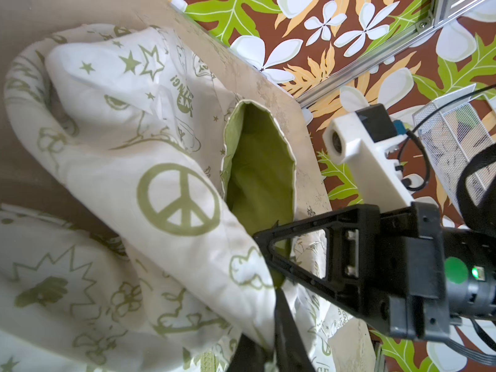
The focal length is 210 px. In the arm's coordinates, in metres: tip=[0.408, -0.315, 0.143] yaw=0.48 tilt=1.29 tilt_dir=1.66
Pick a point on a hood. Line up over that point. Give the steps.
Hood: pixel (117, 96)
Going straight down, the gripper lands at: (135, 318)
Error right in the image ~ -0.082 m
Error up in the image ~ 0.099 m
Image right, in the arm's axes = (cos(yaw), sin(yaw)) = (cos(0.48), sin(0.48)) = (0.887, 0.462)
Image up, in the arm's axes = (-sin(yaw), cos(yaw)) = (-0.462, 0.887)
Move = error right * image right + error up * image up = -0.082 * (0.887, 0.462) + 0.099 * (-0.462, 0.887) = (-0.118, 0.050) m
Target = tip + move = (0.408, -0.315) + (-0.118, 0.050) = (0.290, -0.265) m
Length of the move = sqrt((-0.118)**2 + 0.050**2) = 0.128 m
Already lined up (within 0.02 m)? 0.128 >= 0.02, so no
